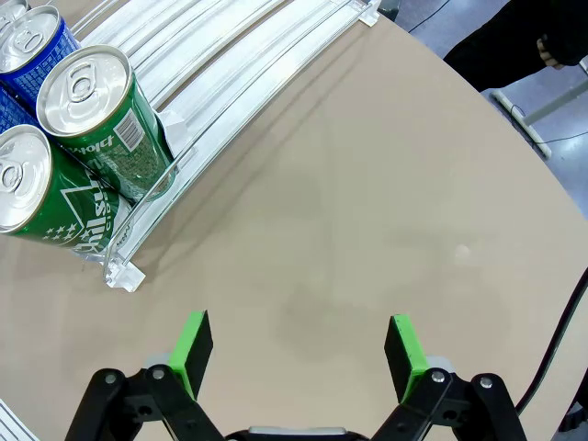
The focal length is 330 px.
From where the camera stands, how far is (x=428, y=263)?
0.284 meters

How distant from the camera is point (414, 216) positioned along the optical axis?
28.9cm

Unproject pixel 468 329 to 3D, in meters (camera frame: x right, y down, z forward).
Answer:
(0.169, 0.097, 0.281)

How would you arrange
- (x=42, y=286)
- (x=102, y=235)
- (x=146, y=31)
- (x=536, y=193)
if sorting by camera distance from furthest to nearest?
(x=536, y=193) → (x=146, y=31) → (x=42, y=286) → (x=102, y=235)

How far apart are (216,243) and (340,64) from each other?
0.693ft

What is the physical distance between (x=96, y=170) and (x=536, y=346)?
0.444 m

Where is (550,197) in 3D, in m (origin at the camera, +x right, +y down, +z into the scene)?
(0.322, -0.039, 0.324)

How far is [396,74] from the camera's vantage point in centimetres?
31.2

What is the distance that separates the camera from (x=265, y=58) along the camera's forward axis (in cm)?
28.5

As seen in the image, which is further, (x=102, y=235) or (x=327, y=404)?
(x=327, y=404)

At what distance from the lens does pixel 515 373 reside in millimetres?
283

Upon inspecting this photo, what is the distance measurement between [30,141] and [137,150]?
0.061m

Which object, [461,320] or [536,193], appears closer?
[461,320]

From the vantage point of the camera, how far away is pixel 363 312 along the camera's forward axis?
0.269 meters

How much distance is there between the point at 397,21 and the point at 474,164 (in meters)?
1.517

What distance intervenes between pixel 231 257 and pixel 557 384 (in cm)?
42.4

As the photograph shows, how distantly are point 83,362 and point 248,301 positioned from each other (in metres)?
0.158

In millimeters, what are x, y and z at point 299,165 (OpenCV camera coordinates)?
(5, -54, 279)

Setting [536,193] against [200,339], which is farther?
[536,193]

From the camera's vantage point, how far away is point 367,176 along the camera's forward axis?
0.287 meters

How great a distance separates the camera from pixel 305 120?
0.939 feet

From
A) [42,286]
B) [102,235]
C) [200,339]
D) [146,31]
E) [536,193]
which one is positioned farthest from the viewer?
[536,193]

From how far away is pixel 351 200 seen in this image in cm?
28.2
